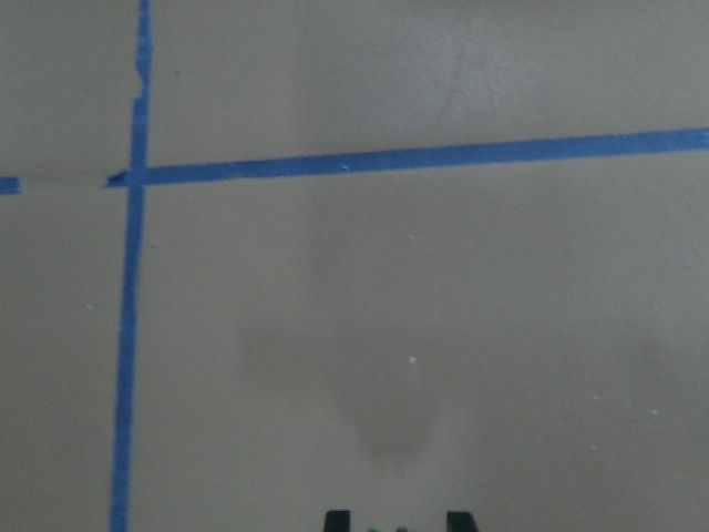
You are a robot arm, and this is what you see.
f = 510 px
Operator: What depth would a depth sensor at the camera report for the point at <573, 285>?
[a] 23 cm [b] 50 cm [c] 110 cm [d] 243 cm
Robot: [a] 23 cm
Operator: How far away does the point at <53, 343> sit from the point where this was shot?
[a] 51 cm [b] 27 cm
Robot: [b] 27 cm
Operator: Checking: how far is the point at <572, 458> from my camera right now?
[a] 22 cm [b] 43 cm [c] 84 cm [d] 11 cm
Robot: [a] 22 cm
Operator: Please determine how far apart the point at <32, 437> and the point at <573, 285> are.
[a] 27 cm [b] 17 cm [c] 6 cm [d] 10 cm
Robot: [a] 27 cm
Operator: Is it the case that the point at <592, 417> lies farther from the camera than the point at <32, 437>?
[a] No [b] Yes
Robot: [a] No
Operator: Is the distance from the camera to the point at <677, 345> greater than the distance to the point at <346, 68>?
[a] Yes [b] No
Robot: [b] No
